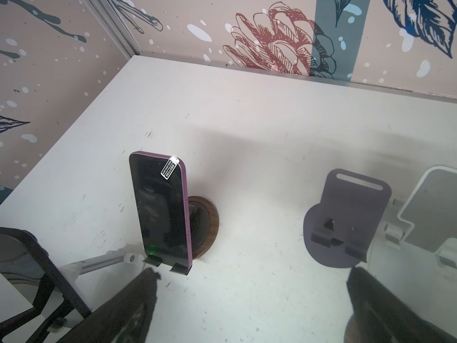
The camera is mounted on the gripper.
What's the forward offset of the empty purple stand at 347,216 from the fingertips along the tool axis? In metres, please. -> 0.103m
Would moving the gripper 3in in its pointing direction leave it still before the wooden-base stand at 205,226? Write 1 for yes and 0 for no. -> 1
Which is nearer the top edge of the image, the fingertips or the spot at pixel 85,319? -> the fingertips
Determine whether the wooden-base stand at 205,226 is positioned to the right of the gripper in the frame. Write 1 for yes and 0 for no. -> 0
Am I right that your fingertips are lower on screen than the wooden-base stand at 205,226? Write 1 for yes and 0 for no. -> 1
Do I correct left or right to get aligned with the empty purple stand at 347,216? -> right
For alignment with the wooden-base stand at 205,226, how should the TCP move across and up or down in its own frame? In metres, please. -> left: 0.076m; down: 0.125m
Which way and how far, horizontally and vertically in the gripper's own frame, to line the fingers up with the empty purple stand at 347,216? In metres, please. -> right: 0.099m; down: 0.052m
